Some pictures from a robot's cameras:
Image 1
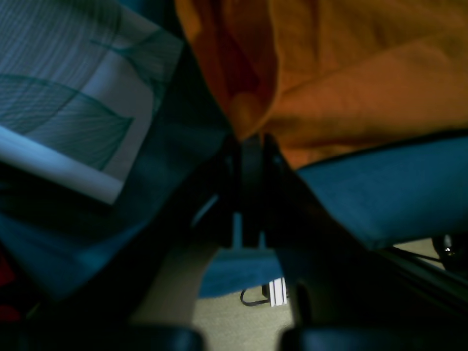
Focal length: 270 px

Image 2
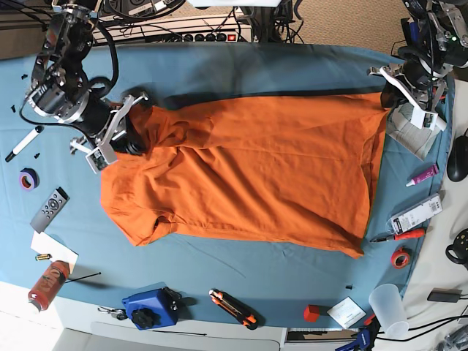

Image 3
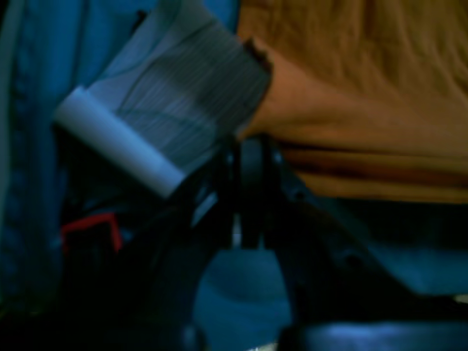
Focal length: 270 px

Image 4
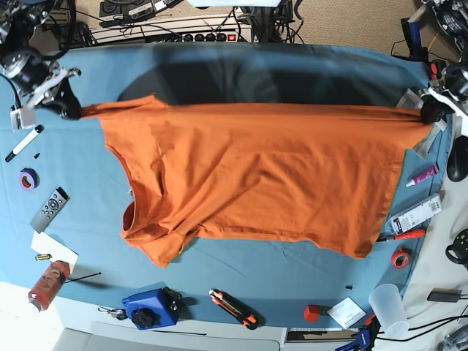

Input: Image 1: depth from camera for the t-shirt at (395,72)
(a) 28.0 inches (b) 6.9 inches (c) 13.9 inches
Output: b
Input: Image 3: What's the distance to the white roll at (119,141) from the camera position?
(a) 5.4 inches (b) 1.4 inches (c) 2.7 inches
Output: a
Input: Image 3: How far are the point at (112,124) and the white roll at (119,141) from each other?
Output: 0.4 inches.
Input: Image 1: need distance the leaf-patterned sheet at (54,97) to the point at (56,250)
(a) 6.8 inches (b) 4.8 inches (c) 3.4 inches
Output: c
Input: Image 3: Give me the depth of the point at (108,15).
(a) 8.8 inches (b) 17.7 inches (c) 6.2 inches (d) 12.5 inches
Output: c
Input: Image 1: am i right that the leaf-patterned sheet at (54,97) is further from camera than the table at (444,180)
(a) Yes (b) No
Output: b
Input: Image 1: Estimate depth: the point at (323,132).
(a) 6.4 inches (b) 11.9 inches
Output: a
